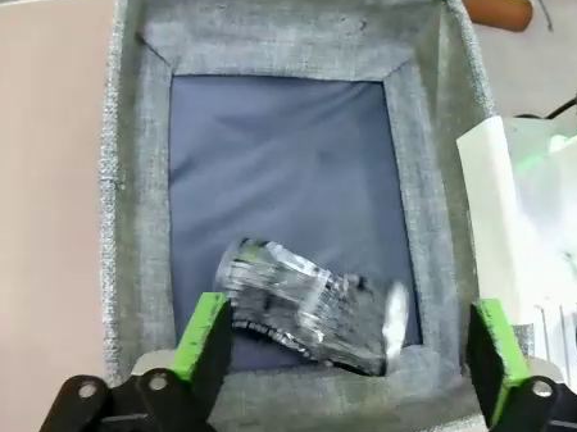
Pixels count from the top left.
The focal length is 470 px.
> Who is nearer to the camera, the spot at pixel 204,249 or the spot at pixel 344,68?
spot at pixel 204,249
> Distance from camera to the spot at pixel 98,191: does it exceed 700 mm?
No.
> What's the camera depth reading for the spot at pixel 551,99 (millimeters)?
1528
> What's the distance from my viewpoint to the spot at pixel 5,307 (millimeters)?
270
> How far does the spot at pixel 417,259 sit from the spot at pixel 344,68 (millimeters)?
155
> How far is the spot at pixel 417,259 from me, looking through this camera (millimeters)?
313
